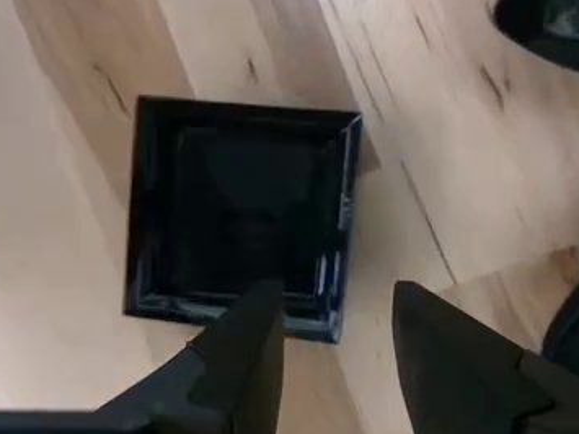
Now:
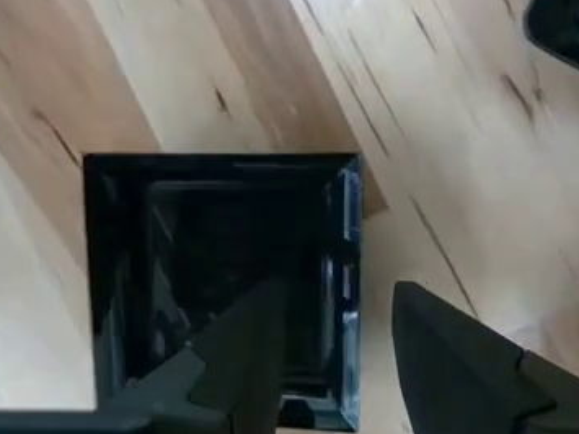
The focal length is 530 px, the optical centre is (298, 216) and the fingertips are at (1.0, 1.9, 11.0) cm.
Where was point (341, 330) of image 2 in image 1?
[332, 266]
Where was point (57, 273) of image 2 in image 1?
[99, 207]
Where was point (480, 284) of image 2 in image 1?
[450, 237]
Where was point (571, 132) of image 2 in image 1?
[532, 116]
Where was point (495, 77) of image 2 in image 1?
[474, 68]
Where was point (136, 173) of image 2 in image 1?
[176, 120]
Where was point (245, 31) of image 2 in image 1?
[276, 14]
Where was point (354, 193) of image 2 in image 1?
[354, 145]
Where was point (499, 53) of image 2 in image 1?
[480, 51]
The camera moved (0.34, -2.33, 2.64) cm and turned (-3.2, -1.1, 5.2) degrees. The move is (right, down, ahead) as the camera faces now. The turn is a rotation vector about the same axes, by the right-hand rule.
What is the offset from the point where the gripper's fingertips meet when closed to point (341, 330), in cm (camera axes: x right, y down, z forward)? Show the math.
Same point in image 1: (332, 266)
Lens distortion: small
With the camera's turn undone = (332, 266) rotated by (3.2, 1.1, -5.2) degrees = (345, 233)
Shift in y = 233 - 330 = -97 px
Pixels from centre = 233 - 216 = 17 px
Depth = (focal length * move down - pixels from centre * move ahead) / shift = (530 * (-2.33) - 17 * 2.64) / (-97) = (-1234.9 - 44.88) / (-97) = -1279.78 / (-97) = 13.2 cm
Right of the camera = (x - centre x) * depth / focal length = (341 - 298) * 13.2 / 530 = 1.1 cm
Down from the camera = (y - centre y) * depth / focal length = (330 - 216) * 13.2 / 530 = 2.8 cm
Offset = (right, down, depth) - fingertips = (1.1, 2.8, 13.2) - (1.0, 1.9, 11.0) = (0.1, 0.9, 2.2) cm
Between the fingers? no
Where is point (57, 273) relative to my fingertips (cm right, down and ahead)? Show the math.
Same point in image 1: (99, 207)
Lens distortion: small
With the camera's turn undone = (99, 207) rotated by (3.2, 1.1, -5.2) degrees = (109, 195)
Shift in y = 195 - 273 = -78 px
Pixels from centre = 195 - 216 = -21 px
Depth = (focal length * move down - pixels from centre * move ahead) / shift = (530 * (-2.33) - (-21) * 2.64) / (-78) = (-1234.9 - (-55.44)) / (-78) = -1179.46 / (-78) = 15.1 cm
Right of the camera = (x - centre x) * depth / focal length = (57 - 298) * 15.1 / 530 = -6.9 cm
Down from the camera = (y - centre y) * depth / focal length = (273 - 216) * 15.1 / 530 = 1.6 cm
Offset = (right, down, depth) - fingertips = (-6.9, 1.6, 15.1) - (1.0, 1.9, 11.0) = (-7.9, -0.3, 4.1) cm
Between the fingers? no
